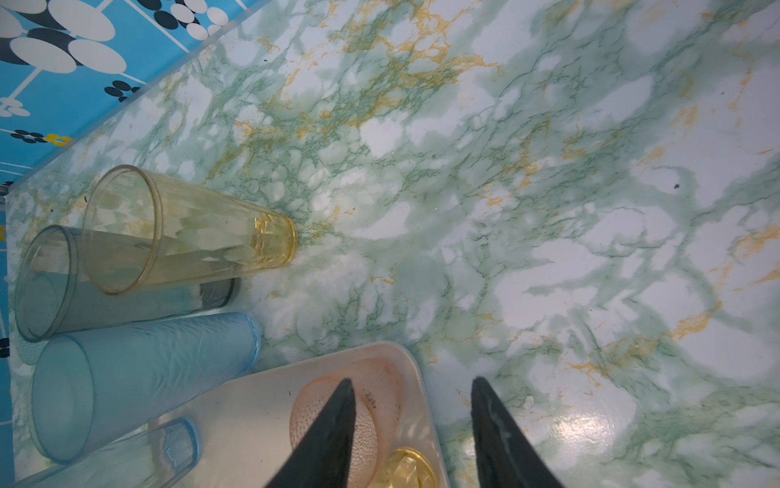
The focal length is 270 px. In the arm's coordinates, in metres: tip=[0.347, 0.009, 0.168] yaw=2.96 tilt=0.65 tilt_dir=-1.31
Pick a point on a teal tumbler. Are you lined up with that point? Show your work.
Teal tumbler: at (115, 377)
Going straight down, the gripper lands at: (463, 316)
Gap right in the image ≈ -0.226 m
Gap up in the image ≈ -0.030 m
Image right, in the arm's axes = (cos(yaw), sin(yaw)) = (cos(2.96), sin(2.96)) = (-0.984, 0.181)
Image up, in the arm's axes = (-sin(yaw), cos(yaw)) = (-0.181, -0.984)
Move = gap right × image right + gap up × image up = -0.226 × (-0.984, 0.181) + (-0.030) × (-0.181, -0.984) = (0.228, -0.011) m
Target = tip + move = (0.347, 0.009) + (0.228, -0.011) = (0.575, -0.002) m
Distance to move = √(0.228² + (-0.011)²) = 0.228 m
Lined up (within 0.02 m)? 0.228 ≥ 0.02, so no
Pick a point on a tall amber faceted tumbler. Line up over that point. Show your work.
Tall amber faceted tumbler: at (169, 232)
Going straight down, the gripper lands at: (463, 316)
Gap right in the image ≈ -0.174 m
Gap up in the image ≈ 0.062 m
Image right, in the arm's axes = (cos(yaw), sin(yaw)) = (cos(2.96), sin(2.96)) = (-0.984, 0.181)
Image up, in the arm's axes = (-sin(yaw), cos(yaw)) = (-0.181, -0.984)
Move = gap right × image right + gap up × image up = -0.174 × (-0.984, 0.181) + 0.062 × (-0.181, -0.984) = (0.160, -0.093) m
Target = tip + move = (0.347, 0.009) + (0.160, -0.093) = (0.507, -0.084) m
Distance to move = √(0.160² + (-0.093)²) = 0.185 m
Lined up to begin with (within 0.02 m)? 0.185 ≥ 0.02, so no
